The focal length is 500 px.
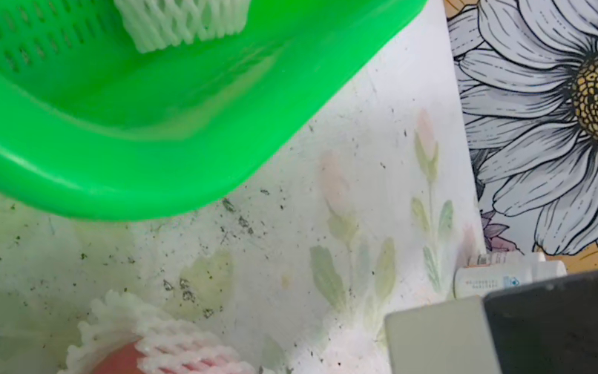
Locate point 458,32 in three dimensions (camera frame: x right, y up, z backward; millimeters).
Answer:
(182, 170, -685)

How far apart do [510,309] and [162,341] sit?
0.093m

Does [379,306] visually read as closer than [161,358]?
No

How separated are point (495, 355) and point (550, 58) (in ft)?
1.982

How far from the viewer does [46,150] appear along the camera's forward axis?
0.074 m

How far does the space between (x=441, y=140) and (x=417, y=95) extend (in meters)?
0.060

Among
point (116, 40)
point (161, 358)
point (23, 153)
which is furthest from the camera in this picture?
point (116, 40)

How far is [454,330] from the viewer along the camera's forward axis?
4.43 inches

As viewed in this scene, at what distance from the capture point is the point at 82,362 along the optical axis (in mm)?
139

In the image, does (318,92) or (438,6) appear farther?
(438,6)

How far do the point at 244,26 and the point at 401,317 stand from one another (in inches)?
5.37

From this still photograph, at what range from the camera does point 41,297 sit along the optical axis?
0.526ft

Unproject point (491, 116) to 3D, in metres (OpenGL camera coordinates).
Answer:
(0.220, 0.073, -0.677)

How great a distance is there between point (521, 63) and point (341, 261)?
0.418 meters

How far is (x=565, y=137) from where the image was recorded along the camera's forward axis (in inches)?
25.39

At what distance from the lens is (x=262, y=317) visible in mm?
263

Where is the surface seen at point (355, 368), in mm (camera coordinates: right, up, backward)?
(35, -114, -336)

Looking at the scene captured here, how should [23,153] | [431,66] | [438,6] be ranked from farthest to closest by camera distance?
[438,6], [431,66], [23,153]

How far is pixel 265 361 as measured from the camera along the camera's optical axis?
0.260m

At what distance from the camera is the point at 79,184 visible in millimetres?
77

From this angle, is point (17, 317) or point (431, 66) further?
point (431, 66)

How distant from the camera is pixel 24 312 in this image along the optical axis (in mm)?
155

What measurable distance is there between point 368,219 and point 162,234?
0.201 meters
